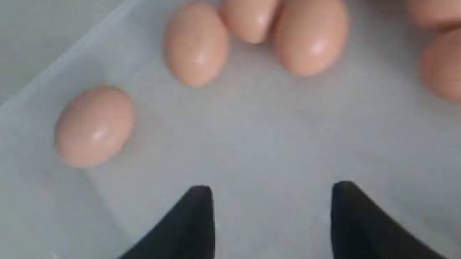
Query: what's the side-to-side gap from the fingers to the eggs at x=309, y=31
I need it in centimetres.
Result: 2.5 to the right
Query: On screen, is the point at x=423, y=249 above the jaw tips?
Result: no
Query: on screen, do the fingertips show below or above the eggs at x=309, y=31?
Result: below
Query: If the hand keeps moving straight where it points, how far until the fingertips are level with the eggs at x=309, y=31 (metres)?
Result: 0.139
